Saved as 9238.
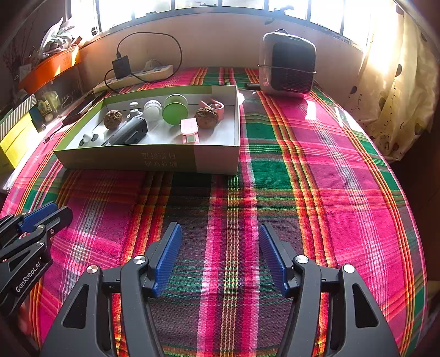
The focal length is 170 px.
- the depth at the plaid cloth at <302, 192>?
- It's roughly 14.6 centimetres from the lens.
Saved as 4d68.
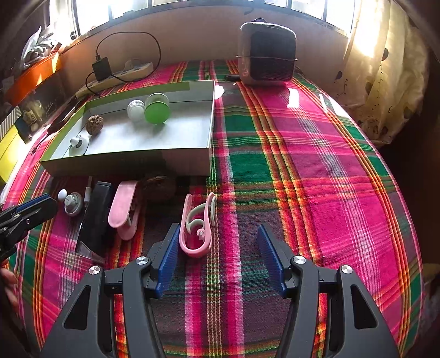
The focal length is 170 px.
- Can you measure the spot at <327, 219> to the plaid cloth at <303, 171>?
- That's roughly 5.6 centimetres.
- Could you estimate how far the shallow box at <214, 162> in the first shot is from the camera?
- Looks like 14.6 centimetres.
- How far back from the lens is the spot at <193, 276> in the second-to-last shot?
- Depth: 10.4 centimetres.
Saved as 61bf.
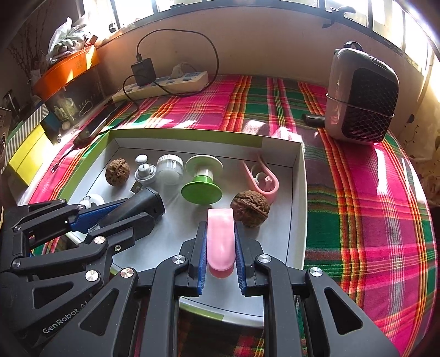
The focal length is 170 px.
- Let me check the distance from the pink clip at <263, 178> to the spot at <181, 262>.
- Approximately 9.8 centimetres.
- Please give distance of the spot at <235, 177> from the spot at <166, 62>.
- Approximately 42.1 centimetres.
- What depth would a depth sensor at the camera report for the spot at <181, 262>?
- Estimated at 7.7 centimetres.
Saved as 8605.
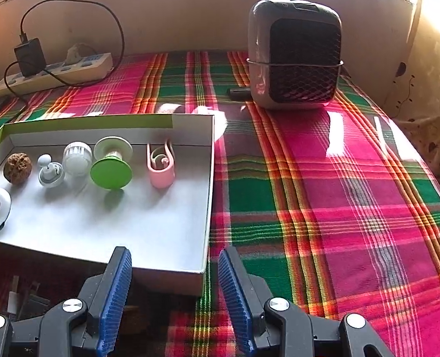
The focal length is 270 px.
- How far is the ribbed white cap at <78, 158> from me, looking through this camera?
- It's 20.2 centimetres away.
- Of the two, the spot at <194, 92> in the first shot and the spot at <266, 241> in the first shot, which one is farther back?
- Looks like the spot at <194, 92> in the first shot.
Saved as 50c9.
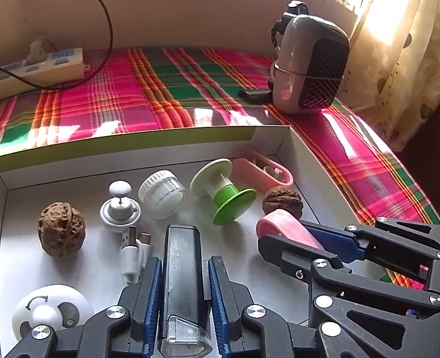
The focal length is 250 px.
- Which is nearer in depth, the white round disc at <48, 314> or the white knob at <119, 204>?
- Looks like the white round disc.
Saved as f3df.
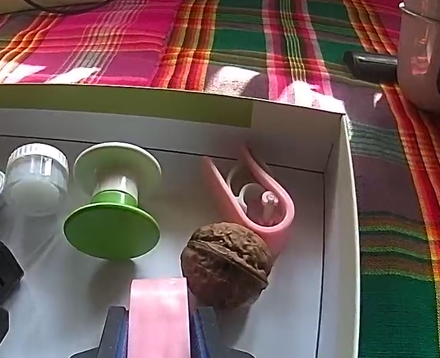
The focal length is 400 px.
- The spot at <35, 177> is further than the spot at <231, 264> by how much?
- Roughly 2.0 centimetres.
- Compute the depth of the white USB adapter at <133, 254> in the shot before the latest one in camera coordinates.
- About 12.0 centimetres from the camera.
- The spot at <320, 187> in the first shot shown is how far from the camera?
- 14.9 centimetres from the camera.
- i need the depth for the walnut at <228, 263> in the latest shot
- Maybe 12.1 centimetres.
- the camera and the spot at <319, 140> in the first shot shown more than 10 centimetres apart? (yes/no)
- yes
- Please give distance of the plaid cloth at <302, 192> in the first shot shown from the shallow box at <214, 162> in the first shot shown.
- That's roughly 8.7 centimetres.
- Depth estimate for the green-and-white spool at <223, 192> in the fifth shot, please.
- Somewhere near 15.3 centimetres.
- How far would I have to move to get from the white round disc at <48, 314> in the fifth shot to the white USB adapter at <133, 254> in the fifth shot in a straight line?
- My estimate is 5.5 centimetres.
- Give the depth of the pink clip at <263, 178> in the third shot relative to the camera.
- About 14.3 centimetres.
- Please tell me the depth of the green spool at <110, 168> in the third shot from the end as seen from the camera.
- About 19.0 centimetres from the camera.
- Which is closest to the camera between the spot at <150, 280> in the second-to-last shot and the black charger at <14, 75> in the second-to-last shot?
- the spot at <150, 280> in the second-to-last shot
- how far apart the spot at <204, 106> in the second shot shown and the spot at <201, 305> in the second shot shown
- That's roughly 23.3 centimetres.
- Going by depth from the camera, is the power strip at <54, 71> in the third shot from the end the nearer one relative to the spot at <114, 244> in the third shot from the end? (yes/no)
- no
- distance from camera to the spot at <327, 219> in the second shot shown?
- I'd estimate 12.7 centimetres.
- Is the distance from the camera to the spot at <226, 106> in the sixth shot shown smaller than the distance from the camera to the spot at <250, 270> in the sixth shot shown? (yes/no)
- no
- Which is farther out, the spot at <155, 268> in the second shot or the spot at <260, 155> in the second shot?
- The spot at <260, 155> in the second shot sits farther back.
